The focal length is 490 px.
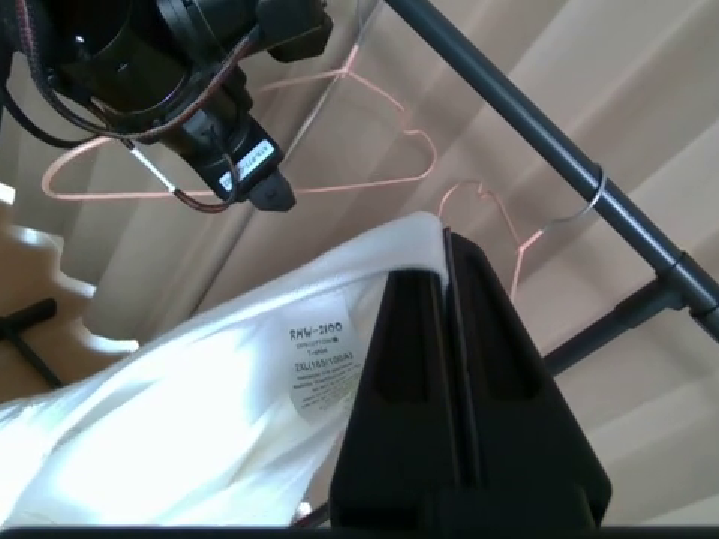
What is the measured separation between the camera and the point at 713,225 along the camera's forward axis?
476 mm

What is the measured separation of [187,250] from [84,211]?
0.305 metres

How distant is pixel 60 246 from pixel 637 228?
1358mm

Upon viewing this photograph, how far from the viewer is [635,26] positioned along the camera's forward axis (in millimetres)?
431

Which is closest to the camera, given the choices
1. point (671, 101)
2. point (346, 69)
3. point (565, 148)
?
point (565, 148)

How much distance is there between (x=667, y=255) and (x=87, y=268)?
1.267 meters

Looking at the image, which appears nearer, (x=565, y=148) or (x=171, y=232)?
(x=565, y=148)

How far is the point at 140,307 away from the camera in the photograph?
1.154 metres

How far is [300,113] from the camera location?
0.711 metres

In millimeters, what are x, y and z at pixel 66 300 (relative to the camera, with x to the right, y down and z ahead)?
(-711, 76, 1243)

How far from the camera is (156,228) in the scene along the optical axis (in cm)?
100.0

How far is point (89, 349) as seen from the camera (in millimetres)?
1204

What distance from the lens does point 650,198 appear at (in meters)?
0.499

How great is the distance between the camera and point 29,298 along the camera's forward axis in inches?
47.21

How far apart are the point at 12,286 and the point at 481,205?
112.9 centimetres

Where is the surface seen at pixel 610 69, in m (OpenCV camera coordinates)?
(0.250, -0.199, 0.459)

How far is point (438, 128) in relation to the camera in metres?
0.614

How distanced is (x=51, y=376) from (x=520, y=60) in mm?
1145

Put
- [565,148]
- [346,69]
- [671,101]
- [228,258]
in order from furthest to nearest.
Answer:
[228,258] > [346,69] > [671,101] > [565,148]

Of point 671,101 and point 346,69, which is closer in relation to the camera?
point 671,101

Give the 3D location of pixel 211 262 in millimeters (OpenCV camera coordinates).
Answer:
(-284, -13, 975)

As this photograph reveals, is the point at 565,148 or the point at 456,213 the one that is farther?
the point at 456,213

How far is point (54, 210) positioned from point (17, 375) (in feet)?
1.259
